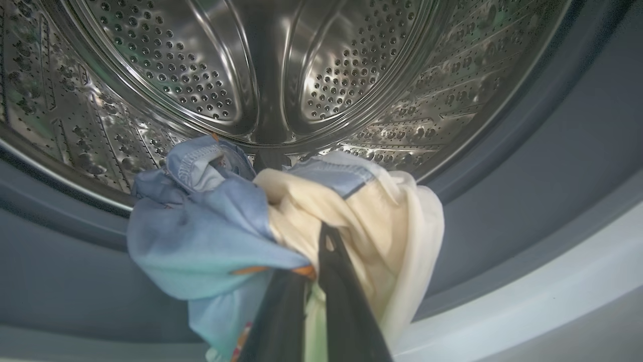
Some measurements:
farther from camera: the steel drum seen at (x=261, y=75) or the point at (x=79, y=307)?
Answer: the steel drum seen at (x=261, y=75)
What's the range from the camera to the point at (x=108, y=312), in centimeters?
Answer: 10.1 cm
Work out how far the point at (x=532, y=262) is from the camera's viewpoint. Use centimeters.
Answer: 11.1 cm
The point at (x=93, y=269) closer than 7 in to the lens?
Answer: yes
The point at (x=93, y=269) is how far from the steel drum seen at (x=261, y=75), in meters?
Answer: 0.331 m
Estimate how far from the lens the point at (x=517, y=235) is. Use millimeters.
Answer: 121 mm
